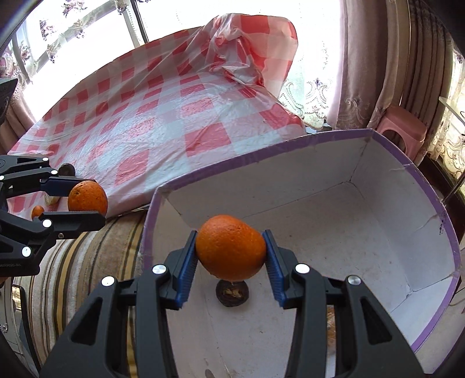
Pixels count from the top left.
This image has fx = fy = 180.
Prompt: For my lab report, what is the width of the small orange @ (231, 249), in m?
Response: Approximately 0.042 meters.

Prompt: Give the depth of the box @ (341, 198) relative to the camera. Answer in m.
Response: Estimated at 0.259 meters.

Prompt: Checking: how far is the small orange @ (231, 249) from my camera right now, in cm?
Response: 9.0 centimeters from the camera.

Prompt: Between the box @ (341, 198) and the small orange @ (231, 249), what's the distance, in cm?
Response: Looks like 24.9 centimeters.

